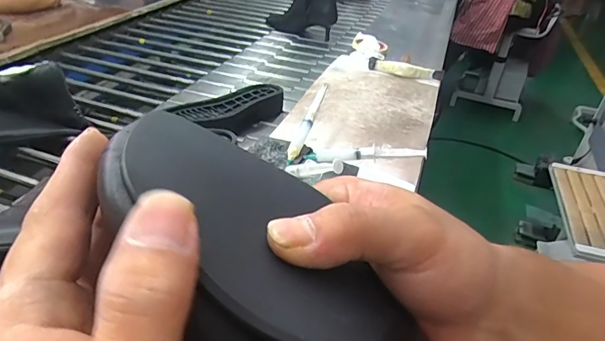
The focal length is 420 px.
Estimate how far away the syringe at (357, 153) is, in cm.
56.0
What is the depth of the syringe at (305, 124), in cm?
62.2
